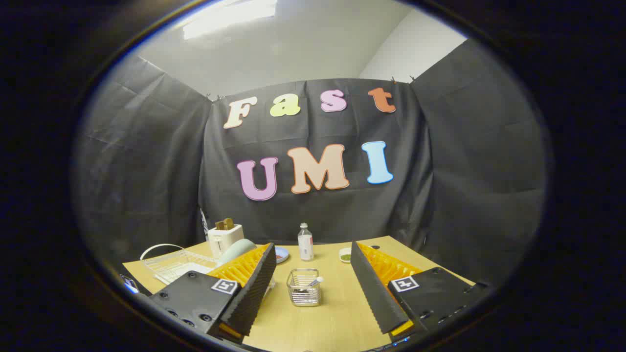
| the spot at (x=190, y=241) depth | 0.754 meters |
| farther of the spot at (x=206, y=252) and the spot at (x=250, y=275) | The spot at (x=206, y=252) |
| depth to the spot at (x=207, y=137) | 1.027 meters |
